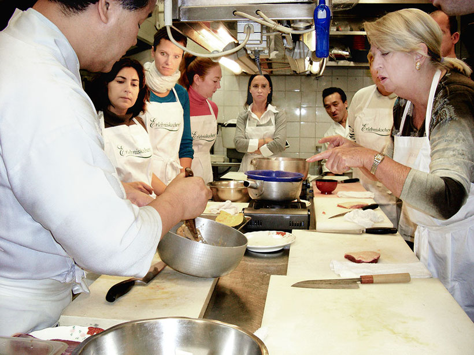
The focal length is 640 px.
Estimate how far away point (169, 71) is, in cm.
301.8
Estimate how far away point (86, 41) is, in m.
1.39
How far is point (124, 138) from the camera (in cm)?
270.8
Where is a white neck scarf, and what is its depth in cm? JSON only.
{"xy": [159, 78], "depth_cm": 303.0}
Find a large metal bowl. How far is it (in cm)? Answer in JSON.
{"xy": [203, 253], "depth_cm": 160.8}
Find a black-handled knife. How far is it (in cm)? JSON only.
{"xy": [132, 281], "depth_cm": 164.4}
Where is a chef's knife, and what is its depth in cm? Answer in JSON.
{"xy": [355, 280], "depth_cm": 168.8}
